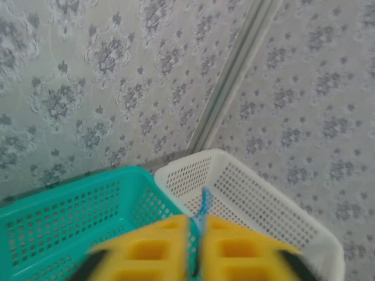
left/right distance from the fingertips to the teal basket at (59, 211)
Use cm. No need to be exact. left by 20 centimetres
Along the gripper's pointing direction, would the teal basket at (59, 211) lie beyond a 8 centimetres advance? yes
